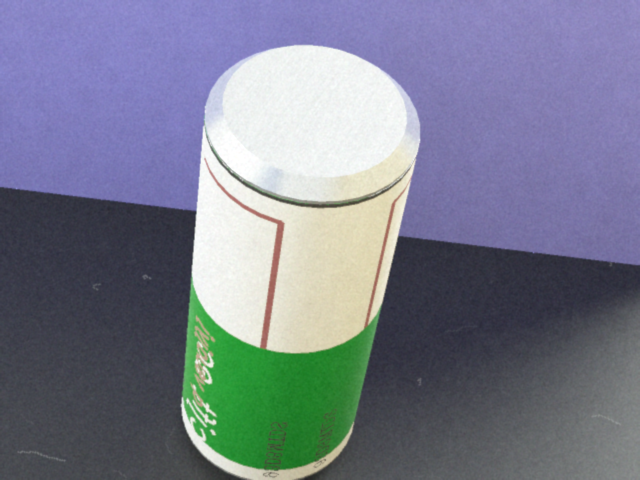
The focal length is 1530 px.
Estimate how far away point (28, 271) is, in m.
0.499
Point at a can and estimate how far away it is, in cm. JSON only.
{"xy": [292, 255], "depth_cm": 37.3}
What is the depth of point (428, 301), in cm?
51.0
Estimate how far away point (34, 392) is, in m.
0.469
